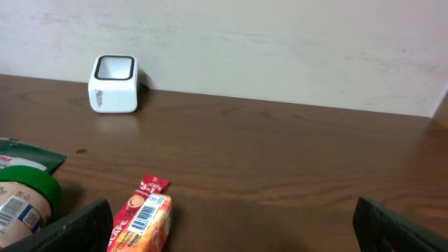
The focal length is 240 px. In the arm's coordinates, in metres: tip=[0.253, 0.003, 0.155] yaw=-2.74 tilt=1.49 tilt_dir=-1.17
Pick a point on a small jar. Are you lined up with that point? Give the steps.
Small jar: at (28, 191)
Spot straight below the gripper: below the picture
Offset right in the picture ≈ -0.184 m
Offset up in the picture ≈ 0.100 m
Picture right, in the arm's axes = (cos(yaw), sin(yaw)) = (cos(-2.74), sin(-2.74)) = (-0.920, -0.391)
Picture up, in the arm's axes = (-sin(yaw), cos(yaw)) = (0.391, -0.920)
Move = offset right × picture right + offset up × picture up = -0.184 × (-0.920, -0.391) + 0.100 × (0.391, -0.920) = (0.208, -0.020) m
Target = tip + move = (0.253, 0.003) + (0.208, -0.020) = (0.461, -0.017) m
Length of the move = √(0.208² + (-0.020)²) = 0.209 m
Lined up (within 0.02 m)? 0.209 ≥ 0.02, so no
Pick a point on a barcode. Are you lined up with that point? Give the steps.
Barcode: at (140, 223)
Spot straight below the gripper: below the picture
Offset right in the picture ≈ -0.072 m
Offset up in the picture ≈ 0.076 m
Picture right, in the arm's axes = (cos(yaw), sin(yaw)) = (cos(-2.74), sin(-2.74)) = (-0.920, -0.391)
Picture up, in the arm's axes = (-sin(yaw), cos(yaw)) = (0.391, -0.920)
Move = offset right × picture right + offset up × picture up = -0.072 × (-0.920, -0.391) + 0.076 × (0.391, -0.920) = (0.096, -0.042) m
Target = tip + move = (0.253, 0.003) + (0.096, -0.042) = (0.349, -0.039) m
Length of the move = √(0.096² + (-0.042)²) = 0.105 m
Lined up (within 0.02 m)? 0.105 ≥ 0.02, so no
